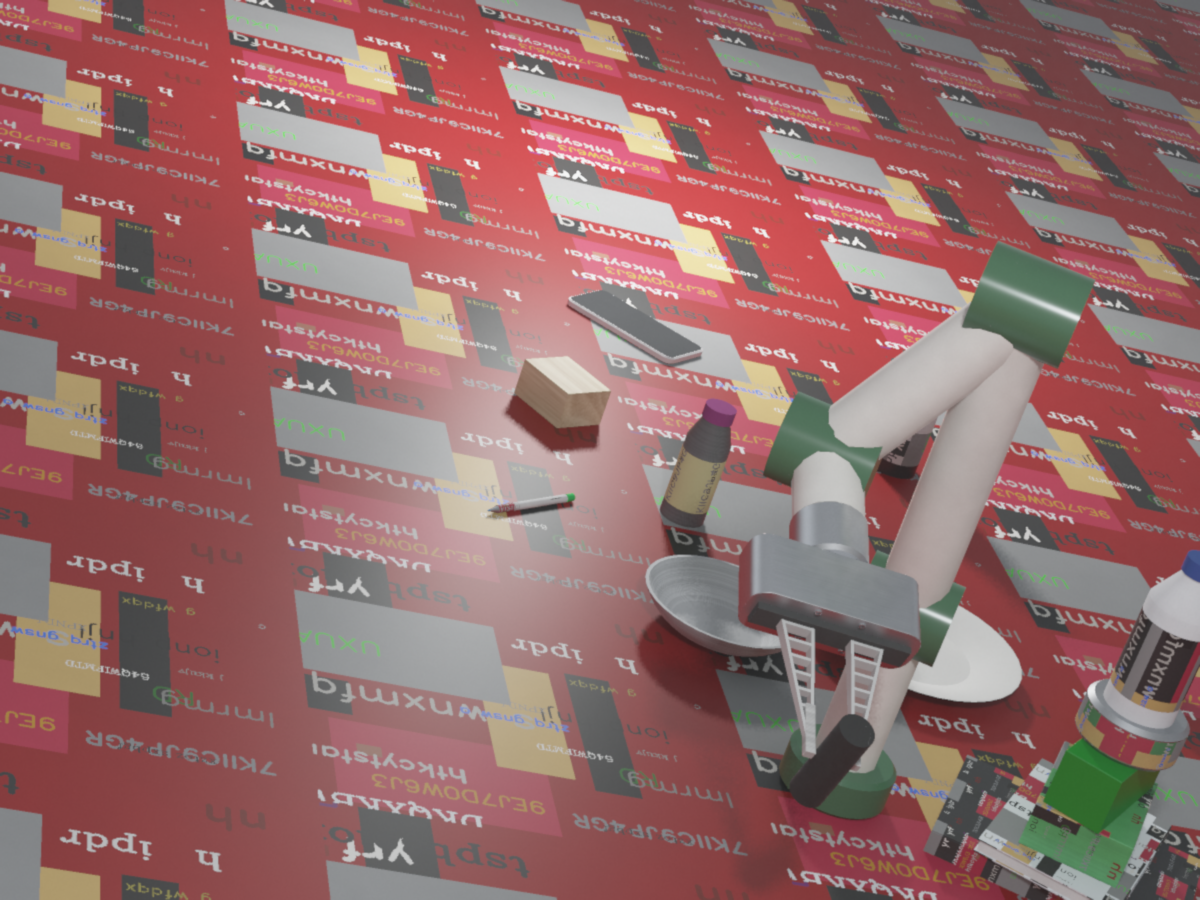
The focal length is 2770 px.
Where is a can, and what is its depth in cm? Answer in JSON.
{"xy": [1128, 734], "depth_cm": 214.2}
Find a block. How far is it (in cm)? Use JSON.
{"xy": [562, 392], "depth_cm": 267.3}
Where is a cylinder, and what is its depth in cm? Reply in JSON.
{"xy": [832, 760], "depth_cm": 184.6}
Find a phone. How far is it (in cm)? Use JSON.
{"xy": [635, 326], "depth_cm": 295.4}
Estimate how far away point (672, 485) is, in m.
2.57
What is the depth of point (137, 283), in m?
2.68
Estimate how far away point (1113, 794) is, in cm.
213.7
